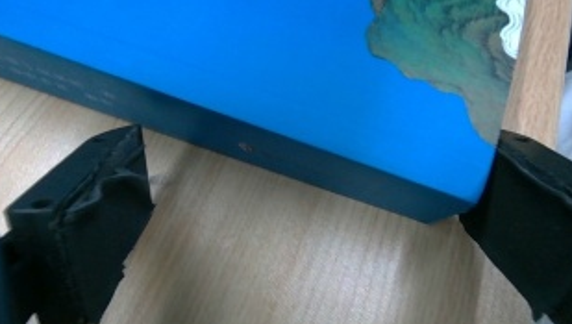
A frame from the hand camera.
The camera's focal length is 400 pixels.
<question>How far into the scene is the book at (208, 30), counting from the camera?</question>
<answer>Approximately 81 mm.</answer>
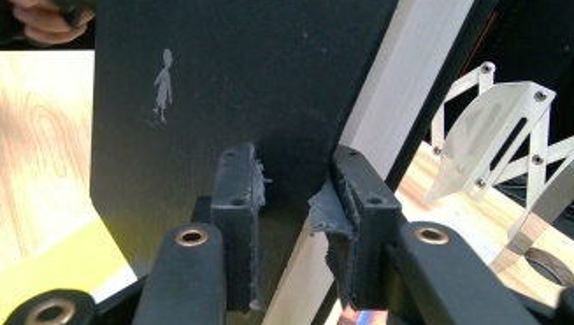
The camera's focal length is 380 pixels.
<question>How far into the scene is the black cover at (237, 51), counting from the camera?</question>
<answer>Approximately 122 mm.</answer>
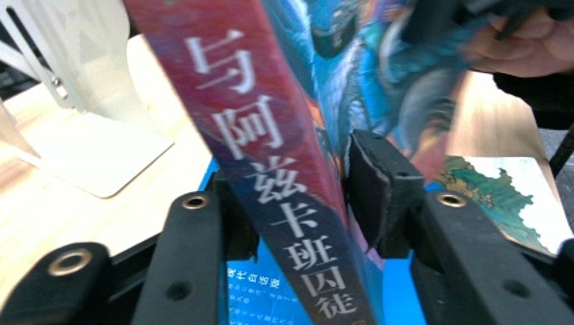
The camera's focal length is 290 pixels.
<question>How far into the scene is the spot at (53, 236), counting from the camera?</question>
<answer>Approximately 224 mm.</answer>
